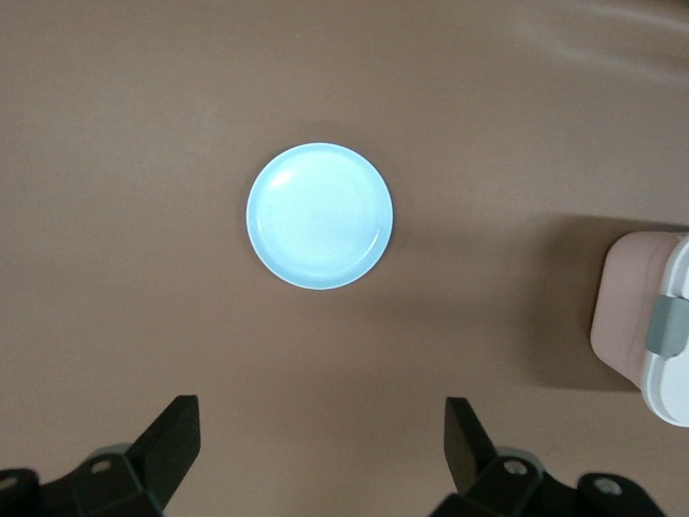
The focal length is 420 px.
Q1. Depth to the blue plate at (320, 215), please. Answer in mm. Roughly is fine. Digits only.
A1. 543

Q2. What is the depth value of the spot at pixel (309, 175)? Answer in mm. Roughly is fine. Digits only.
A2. 532

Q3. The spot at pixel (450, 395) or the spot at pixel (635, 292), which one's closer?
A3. spot at pixel (635, 292)

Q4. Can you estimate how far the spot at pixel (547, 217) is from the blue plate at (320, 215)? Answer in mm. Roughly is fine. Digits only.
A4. 314

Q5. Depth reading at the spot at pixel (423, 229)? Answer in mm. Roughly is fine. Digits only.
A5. 564

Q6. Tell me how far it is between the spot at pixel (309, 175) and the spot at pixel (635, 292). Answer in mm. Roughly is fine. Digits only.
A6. 431

